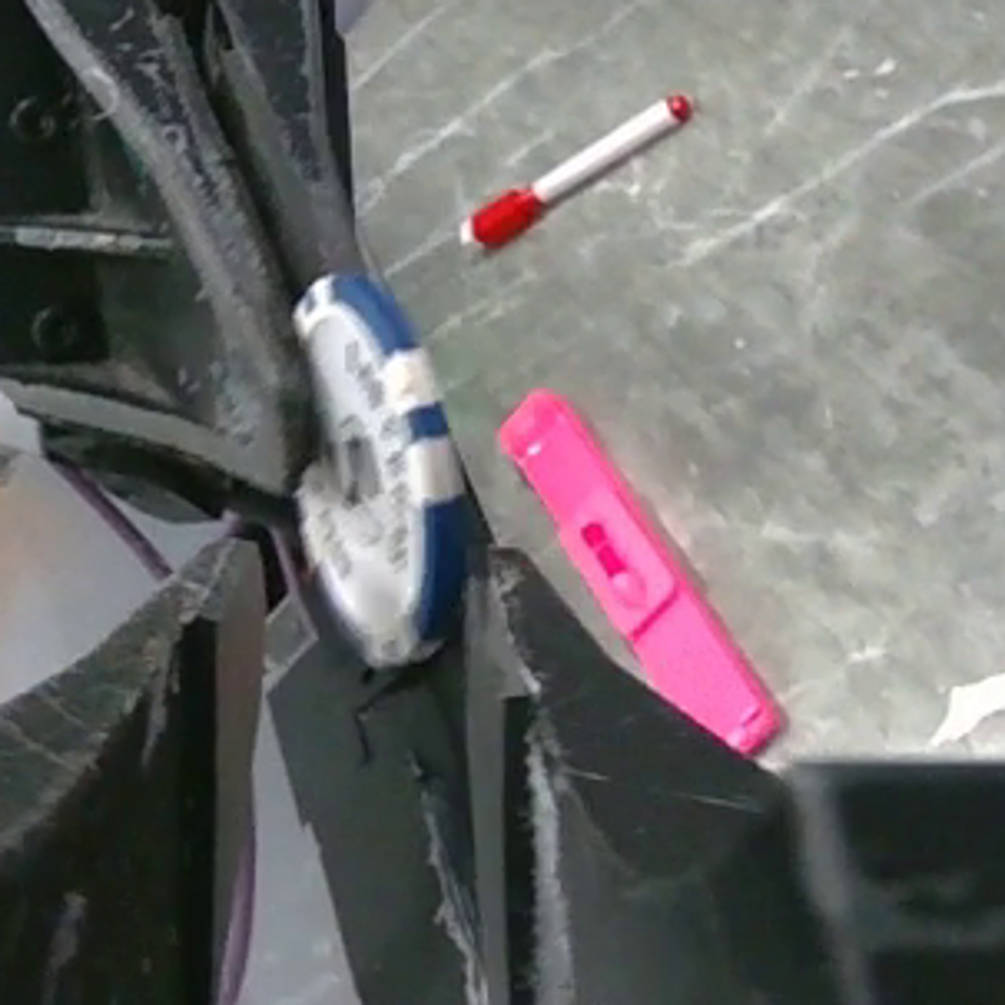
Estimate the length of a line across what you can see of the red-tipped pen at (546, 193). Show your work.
Actual size ≈ 10.7 cm
Opposite edges: (466, 241), (692, 108)
Size in the image = √((692 − 466)² + (241 − 108)²) = 262 px
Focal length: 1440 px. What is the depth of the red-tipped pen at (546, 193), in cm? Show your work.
Depth = focal length × actual size / size in the image = 1440 × 10.7 / 262 = 58.8 cm
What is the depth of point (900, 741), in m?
0.38
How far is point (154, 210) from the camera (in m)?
0.18
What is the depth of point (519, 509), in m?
0.52
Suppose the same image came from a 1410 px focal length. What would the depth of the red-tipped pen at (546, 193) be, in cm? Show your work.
Depth = focal length × actual size / size in the image = 1410 × 10.7 / 262 = 57.6 cm
